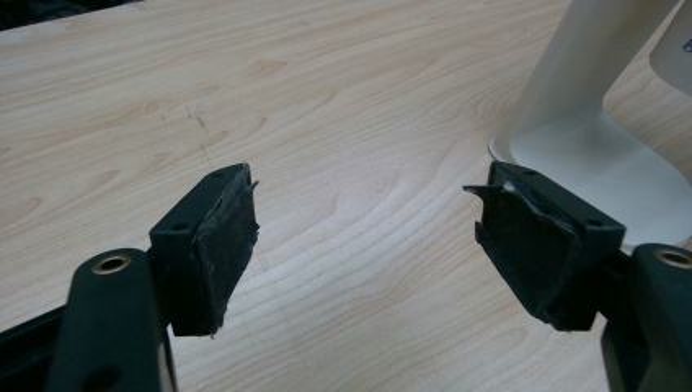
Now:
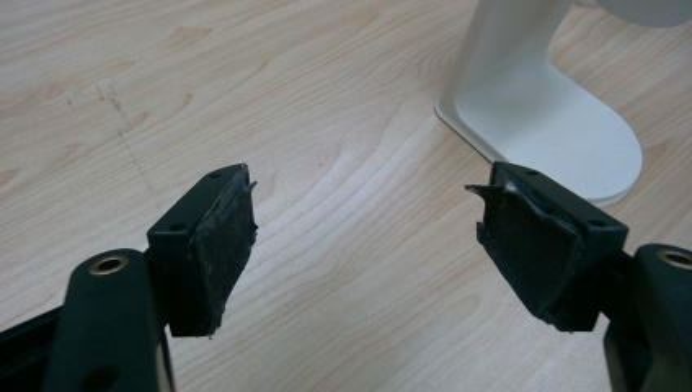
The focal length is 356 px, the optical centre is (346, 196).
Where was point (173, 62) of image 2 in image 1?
[252, 89]
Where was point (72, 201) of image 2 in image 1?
[159, 202]
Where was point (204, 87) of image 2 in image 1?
[278, 112]
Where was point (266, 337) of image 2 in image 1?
[321, 343]
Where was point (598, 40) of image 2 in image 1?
[654, 94]
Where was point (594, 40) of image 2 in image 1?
[651, 93]
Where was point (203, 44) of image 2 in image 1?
[278, 75]
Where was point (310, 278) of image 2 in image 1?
[365, 293]
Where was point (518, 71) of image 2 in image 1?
[572, 118]
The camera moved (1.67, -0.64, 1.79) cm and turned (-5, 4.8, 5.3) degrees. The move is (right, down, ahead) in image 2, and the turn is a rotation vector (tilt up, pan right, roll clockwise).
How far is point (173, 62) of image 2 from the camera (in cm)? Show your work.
Same point in image 1: (252, 89)
Lens distortion: small
Corrected for the turn = (252, 89) rotated by (5, -4.8, -5.3) degrees = (204, 62)
Disparity in x = 204 - 173 = 31 px
Pixels from centre = 204 - 346 = -142 px
Depth = (focal length · move right - pixels from centre · move ahead) / disparity = (356 · 1.67 - (-142) · 1.79) / 31 = (594.52 - (-254.18)) / 31 = 848.7 / 31 = 27.4 cm
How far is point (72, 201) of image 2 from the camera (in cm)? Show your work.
Same point in image 1: (159, 202)
Lens distortion: small
Corrected for the turn = (159, 202) rotated by (5, -4.8, -5.3) degrees = (119, 190)
Disparity in x = 119 - 72 = 47 px
Pixels from centre = 119 - 346 = -227 px
Depth = (focal length · move right - pixels from centre · move ahead) / disparity = (356 · 1.67 - (-227) · 1.79) / 47 = (594.52 - (-406.33)) / 47 = 1000.85 / 47 = 21.3 cm
